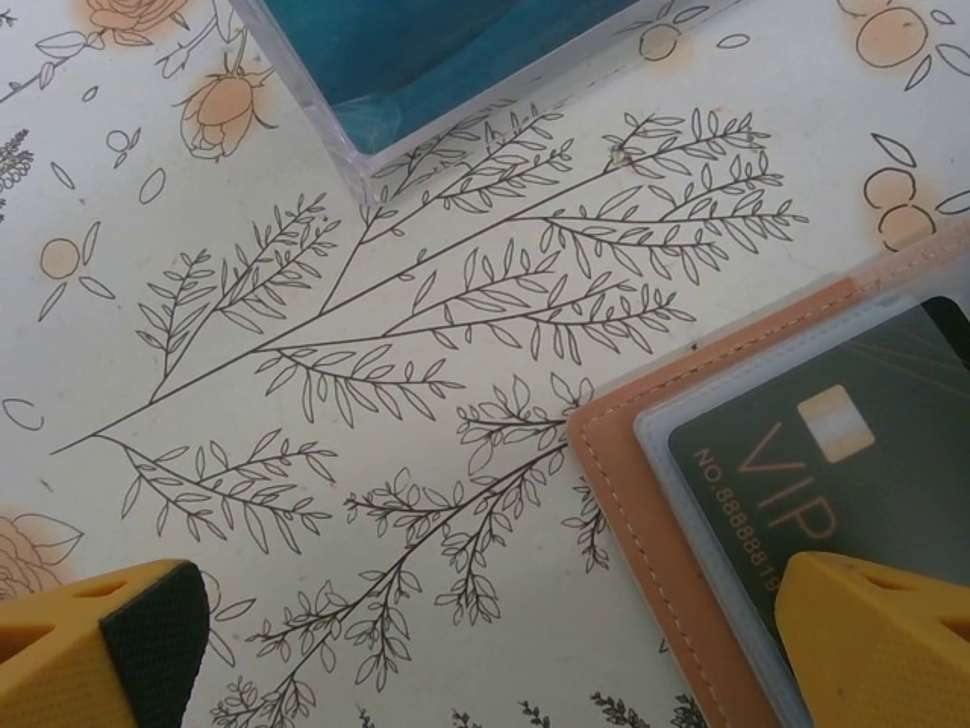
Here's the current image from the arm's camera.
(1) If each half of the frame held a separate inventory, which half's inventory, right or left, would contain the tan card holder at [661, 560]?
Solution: right
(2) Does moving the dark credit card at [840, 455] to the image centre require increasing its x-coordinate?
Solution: no
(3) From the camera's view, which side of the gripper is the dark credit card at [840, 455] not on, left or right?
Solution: left
